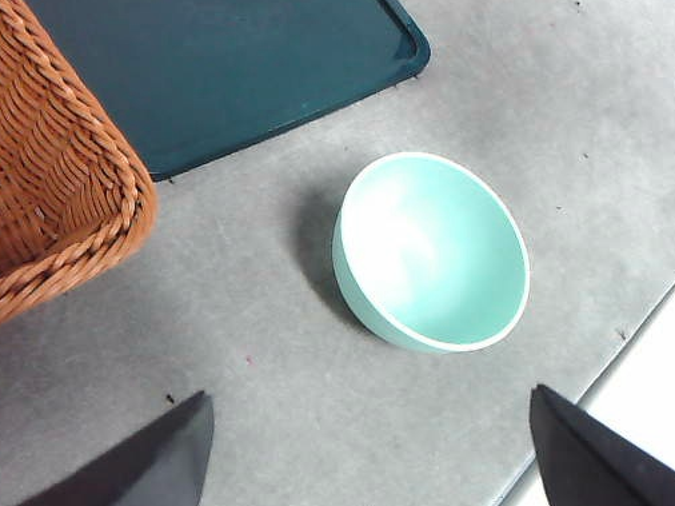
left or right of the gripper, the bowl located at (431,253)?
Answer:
Right.
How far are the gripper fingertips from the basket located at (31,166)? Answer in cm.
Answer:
24.7 centimeters.
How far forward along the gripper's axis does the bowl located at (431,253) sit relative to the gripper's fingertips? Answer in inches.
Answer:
10.9 inches.
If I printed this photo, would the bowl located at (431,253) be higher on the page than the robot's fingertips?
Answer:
Yes.
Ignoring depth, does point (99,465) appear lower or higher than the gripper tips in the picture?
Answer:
Lower.
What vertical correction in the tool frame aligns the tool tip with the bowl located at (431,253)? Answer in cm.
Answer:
Down 6.6 centimeters.
